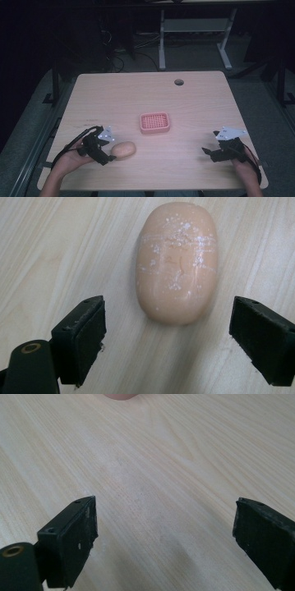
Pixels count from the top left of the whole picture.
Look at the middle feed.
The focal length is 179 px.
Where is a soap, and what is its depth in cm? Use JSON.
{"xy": [177, 263], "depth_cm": 11.9}
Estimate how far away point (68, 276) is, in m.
0.155
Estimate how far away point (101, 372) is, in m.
0.142
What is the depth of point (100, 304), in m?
0.088
